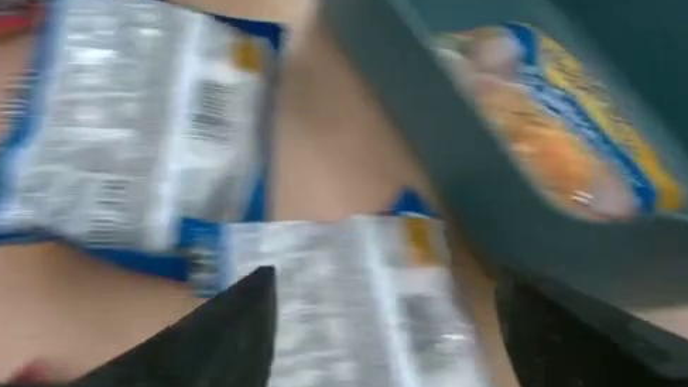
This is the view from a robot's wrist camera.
camera-to-point (134,127) distance:
190 millimeters
point (256,120) z-depth:
225 millimeters
viewer distance to point (50,109):
185 millimeters
point (115,74) to point (420,144) dist:
138 millimeters
point (115,74) depth estimate:
200 millimeters
distance from point (50,109) to point (34,307):
79 millimeters
farther item, point (324,174) vs point (34,307):
point (324,174)
